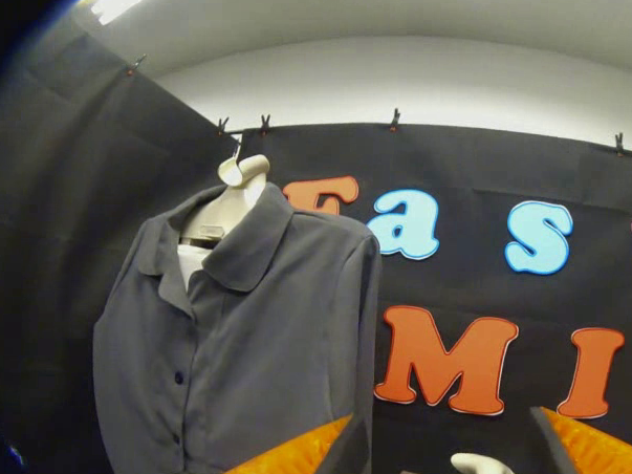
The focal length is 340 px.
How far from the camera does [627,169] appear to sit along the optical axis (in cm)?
79.7

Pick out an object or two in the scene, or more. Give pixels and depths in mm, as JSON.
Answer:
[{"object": "shirt", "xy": [240, 358], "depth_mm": 351}, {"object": "cream-coloured dummy", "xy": [232, 199], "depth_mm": 483}]

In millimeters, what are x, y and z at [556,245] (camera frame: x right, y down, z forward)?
(679, 15, 812)

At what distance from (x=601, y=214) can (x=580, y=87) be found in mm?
1179

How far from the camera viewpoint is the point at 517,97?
1415mm

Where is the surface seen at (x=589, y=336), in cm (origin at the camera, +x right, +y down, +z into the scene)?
(73.2, 30.9, 68.2)

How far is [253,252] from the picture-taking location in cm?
38.5

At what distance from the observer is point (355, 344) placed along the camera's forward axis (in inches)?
12.45

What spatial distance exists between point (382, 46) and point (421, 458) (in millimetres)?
2349

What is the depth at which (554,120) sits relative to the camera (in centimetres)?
130.3

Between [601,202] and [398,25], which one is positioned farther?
[398,25]

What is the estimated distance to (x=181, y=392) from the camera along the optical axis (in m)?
0.363

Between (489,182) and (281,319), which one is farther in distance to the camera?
(489,182)

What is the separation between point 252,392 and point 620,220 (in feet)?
3.628

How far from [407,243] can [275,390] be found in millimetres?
768

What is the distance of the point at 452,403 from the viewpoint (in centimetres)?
78.4

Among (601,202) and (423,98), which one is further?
(423,98)

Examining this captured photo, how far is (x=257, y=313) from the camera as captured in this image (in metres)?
0.365
